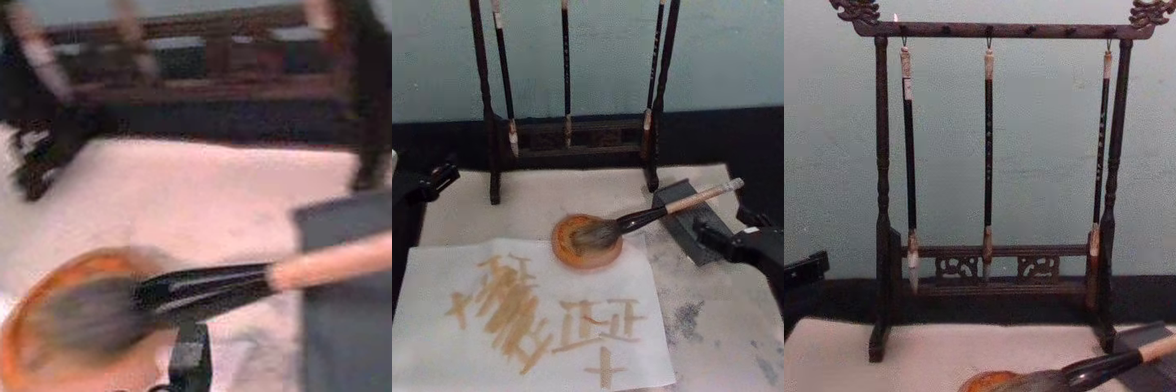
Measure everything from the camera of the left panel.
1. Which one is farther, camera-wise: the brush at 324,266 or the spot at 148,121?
spot at 148,121
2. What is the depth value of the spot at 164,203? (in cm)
42.3
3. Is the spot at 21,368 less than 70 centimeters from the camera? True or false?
True.
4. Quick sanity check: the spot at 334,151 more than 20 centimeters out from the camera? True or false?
True.
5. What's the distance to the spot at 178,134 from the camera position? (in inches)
18.9
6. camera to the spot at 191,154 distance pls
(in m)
0.452
